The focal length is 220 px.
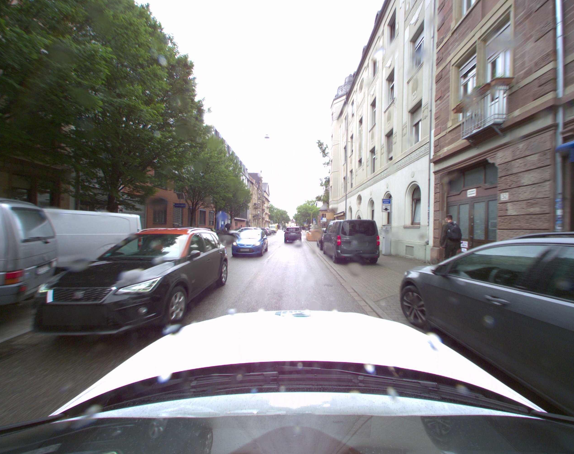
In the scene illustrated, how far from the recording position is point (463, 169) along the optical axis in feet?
24.8

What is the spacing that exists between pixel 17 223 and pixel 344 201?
79.4 feet

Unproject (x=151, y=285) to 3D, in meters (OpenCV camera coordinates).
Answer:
(-1.92, 0.81, 3.12)

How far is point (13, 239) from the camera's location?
336cm

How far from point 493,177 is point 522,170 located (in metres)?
1.07

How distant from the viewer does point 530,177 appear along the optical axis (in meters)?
5.17

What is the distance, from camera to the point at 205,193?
23.1 m

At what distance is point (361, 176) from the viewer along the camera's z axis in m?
19.3

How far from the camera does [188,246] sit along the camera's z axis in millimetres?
4889

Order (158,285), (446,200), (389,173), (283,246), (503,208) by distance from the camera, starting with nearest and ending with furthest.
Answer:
(158,285) → (503,208) → (446,200) → (389,173) → (283,246)

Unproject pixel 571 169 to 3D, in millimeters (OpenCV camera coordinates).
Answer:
(5944, -1170, 4543)

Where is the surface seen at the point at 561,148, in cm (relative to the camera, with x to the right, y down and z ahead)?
(573, -161, 455)

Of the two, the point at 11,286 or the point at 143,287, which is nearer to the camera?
the point at 143,287

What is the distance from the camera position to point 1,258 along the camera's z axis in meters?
3.25

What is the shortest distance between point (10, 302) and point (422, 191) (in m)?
12.4

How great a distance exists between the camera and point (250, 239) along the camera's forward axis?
12.2 m

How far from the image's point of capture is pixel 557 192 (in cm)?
471

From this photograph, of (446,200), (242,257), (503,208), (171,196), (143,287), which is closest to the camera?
(143,287)

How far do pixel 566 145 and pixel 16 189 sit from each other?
2115 cm

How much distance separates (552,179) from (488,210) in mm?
1913

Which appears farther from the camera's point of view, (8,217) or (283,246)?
(283,246)

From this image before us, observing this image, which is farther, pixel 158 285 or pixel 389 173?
pixel 389 173

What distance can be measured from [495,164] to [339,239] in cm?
520
